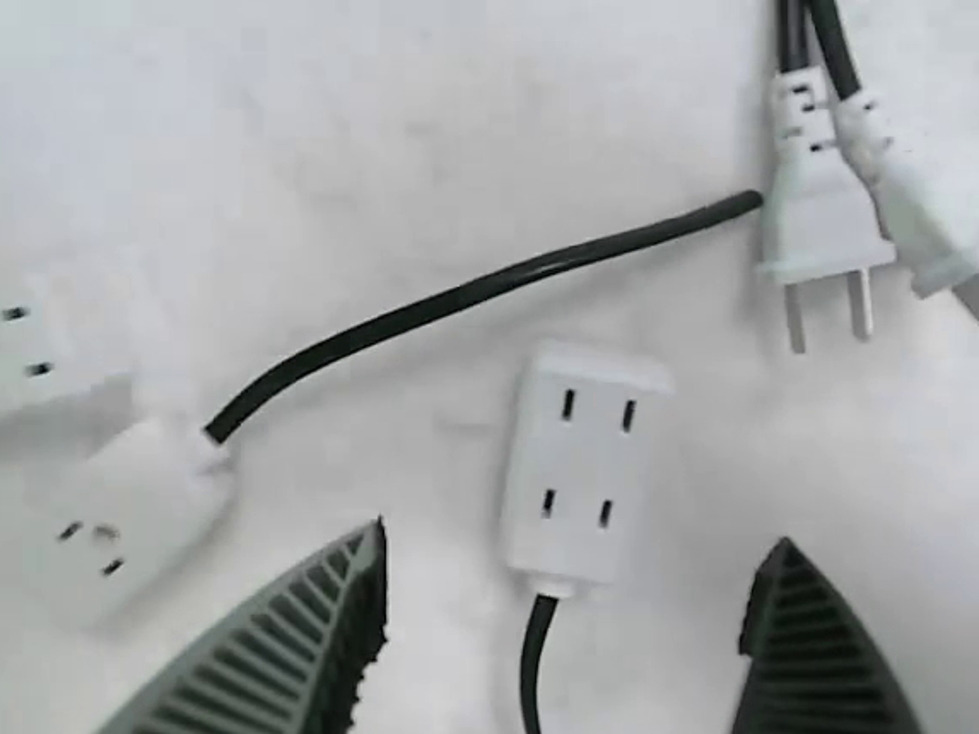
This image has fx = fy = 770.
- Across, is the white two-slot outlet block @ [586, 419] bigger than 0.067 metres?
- no
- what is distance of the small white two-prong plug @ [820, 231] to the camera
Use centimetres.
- approx. 14.3 centimetres
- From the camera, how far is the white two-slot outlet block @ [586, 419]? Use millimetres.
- approx. 160 millimetres
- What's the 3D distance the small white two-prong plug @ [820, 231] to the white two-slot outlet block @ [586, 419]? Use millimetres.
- approx. 55 millimetres
